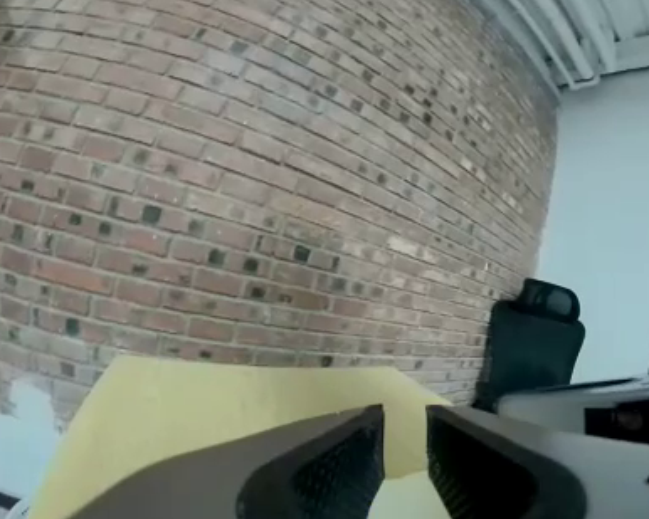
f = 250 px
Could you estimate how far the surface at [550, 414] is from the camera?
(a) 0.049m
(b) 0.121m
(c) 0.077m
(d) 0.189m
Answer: (c) 0.077m
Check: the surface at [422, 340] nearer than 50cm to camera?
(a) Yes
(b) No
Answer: (b) No
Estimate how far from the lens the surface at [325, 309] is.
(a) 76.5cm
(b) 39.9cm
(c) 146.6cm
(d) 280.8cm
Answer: (a) 76.5cm
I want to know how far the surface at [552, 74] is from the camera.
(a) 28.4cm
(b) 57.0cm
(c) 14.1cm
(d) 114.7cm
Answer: (d) 114.7cm
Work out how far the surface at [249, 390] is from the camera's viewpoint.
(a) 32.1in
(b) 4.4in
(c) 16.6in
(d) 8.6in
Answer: (c) 16.6in
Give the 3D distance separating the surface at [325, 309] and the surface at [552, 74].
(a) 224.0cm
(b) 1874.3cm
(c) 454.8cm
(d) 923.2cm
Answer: (a) 224.0cm
